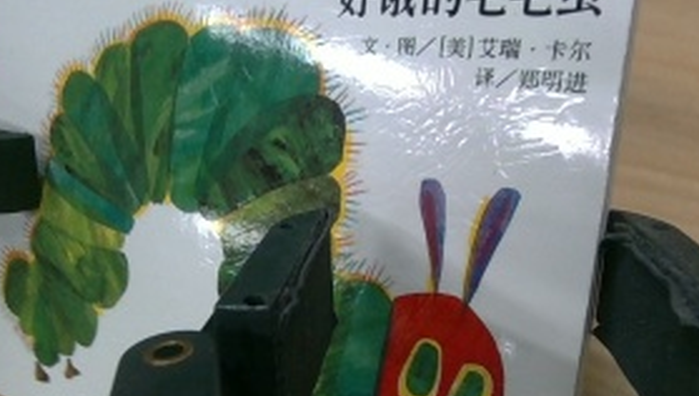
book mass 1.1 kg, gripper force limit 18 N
Q: Taking depth into account, what's the distance between the book cover at x=452, y=104 and point x=111, y=226 (cm)?
A: 9.9
Q: Could you estimate how far point x=6, y=184 is from the camera (cm)?
A: 16.5
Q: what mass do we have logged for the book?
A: The book's mass is logged as 1.1 kg.
Q: distance camera the book cover at x=452, y=104
Report lengths in cm.
A: 8.7
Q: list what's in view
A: A picture book with a caterpillar on the cover, dark gripper parts and a light brown surface.
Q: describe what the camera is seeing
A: A glossy white book with a green caterpillar and Chinese text on its cover sits behind dark gripper parts, with a light brown surface at the right.
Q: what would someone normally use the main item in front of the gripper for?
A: Reading, often to children
